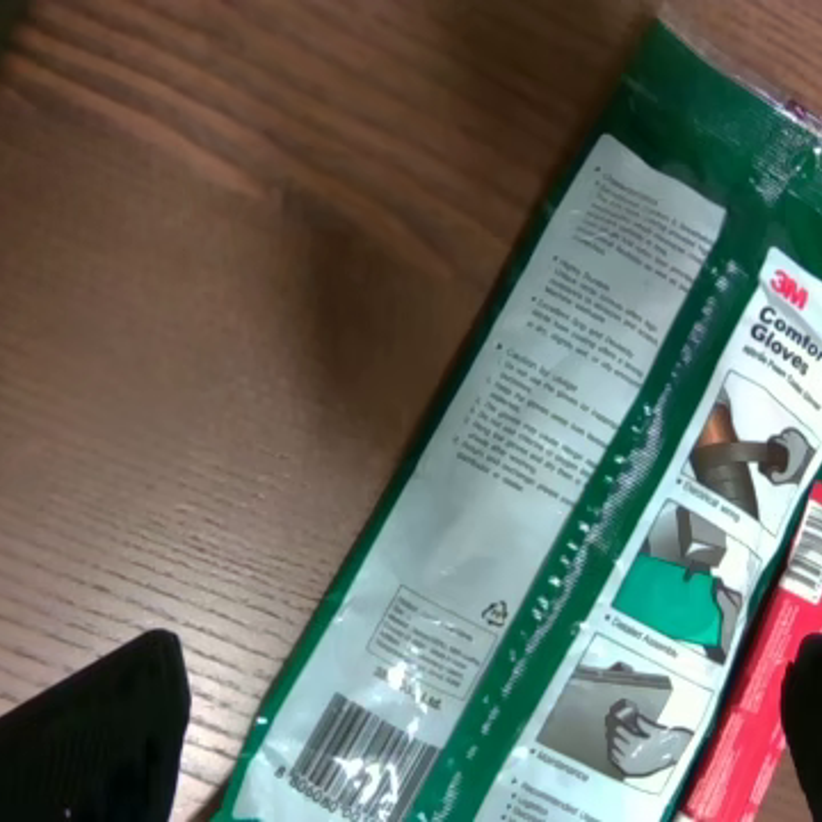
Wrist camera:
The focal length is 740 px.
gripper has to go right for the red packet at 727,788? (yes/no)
Yes

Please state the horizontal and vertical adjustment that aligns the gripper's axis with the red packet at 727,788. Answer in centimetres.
It's 8.4 cm to the right and 15.2 cm down in the gripper's frame.

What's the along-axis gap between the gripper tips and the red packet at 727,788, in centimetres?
9.8 cm in the pointing direction.

